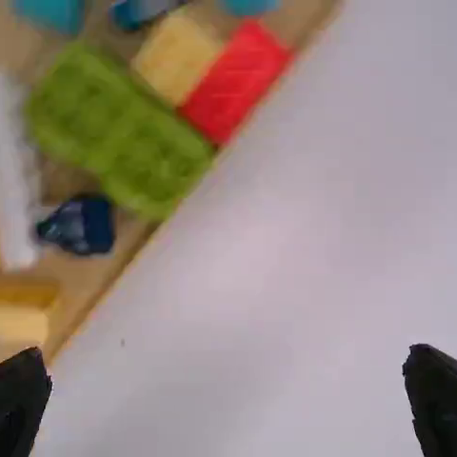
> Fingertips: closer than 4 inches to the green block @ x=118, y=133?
no
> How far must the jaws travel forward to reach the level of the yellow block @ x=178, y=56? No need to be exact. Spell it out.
six inches
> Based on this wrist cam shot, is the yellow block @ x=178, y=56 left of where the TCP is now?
yes
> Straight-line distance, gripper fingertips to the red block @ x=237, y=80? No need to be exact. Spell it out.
seven inches
